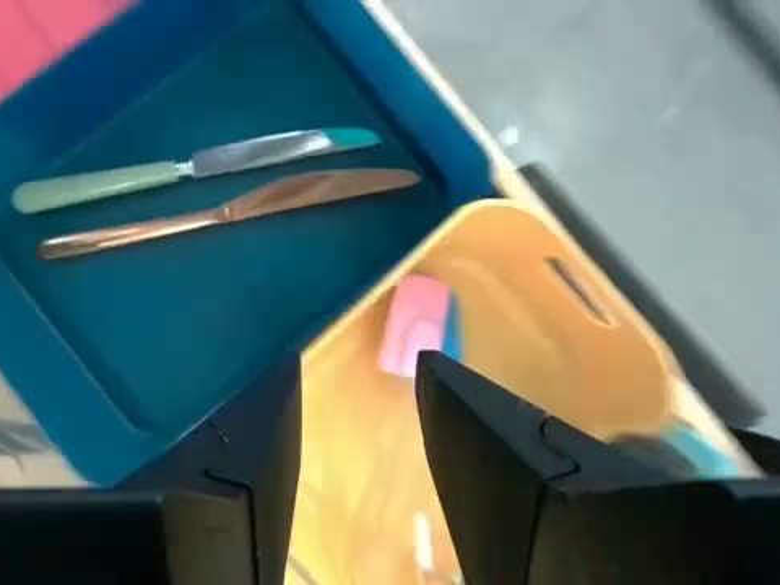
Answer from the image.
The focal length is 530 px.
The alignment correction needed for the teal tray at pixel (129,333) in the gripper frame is 12.6 cm to the left and 8.3 cm down.
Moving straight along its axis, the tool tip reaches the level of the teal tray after 19.4 cm.
